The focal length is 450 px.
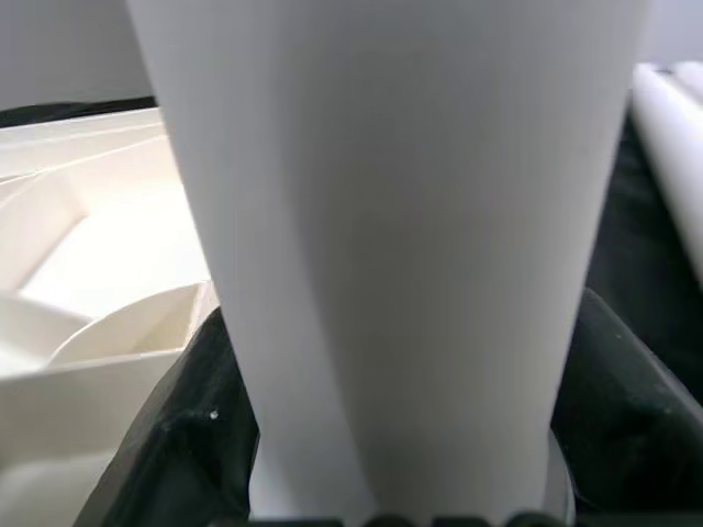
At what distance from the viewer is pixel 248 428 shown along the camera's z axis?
6.2 centimetres

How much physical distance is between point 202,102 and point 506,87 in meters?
0.029

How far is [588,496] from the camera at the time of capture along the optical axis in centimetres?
6.1

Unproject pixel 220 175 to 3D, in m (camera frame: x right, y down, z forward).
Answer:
(-0.014, -0.009, 0.048)

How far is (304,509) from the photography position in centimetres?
6.5

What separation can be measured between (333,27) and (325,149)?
0.011 metres

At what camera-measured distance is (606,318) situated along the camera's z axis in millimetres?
67

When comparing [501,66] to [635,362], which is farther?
[635,362]

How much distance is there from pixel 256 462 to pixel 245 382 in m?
0.014

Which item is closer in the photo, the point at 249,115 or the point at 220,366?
the point at 249,115

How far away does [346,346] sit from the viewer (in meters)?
0.055

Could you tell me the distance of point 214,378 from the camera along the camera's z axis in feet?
0.203

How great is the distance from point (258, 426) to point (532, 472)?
0.040 metres

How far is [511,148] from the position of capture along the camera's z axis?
44mm

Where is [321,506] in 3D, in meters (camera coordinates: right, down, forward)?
(-0.004, 0.036, 0.064)

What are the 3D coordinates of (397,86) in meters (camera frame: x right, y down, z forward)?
(0.004, -0.016, 0.040)

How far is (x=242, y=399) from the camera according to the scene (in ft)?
0.204

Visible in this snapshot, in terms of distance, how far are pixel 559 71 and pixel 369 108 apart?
18 millimetres

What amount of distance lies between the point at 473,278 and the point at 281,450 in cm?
3.6

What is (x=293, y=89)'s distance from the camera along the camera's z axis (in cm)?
4.1
